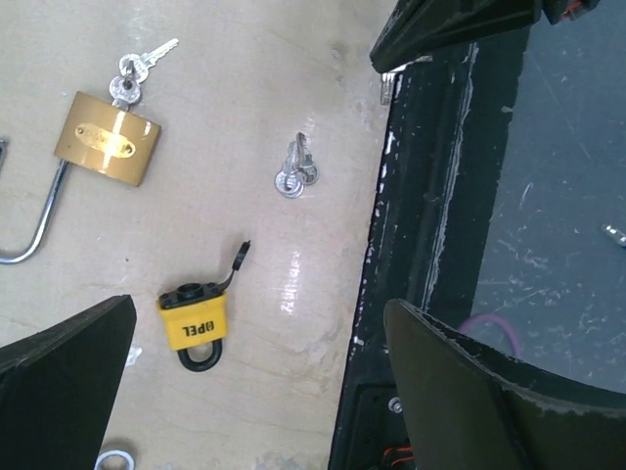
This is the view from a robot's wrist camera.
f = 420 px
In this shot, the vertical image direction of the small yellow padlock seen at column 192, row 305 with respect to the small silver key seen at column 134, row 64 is down.
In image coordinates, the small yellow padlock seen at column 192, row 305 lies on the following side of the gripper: left.
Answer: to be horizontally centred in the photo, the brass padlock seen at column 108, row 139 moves right.
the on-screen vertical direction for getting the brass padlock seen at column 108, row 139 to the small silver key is up
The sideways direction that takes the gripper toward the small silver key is left.
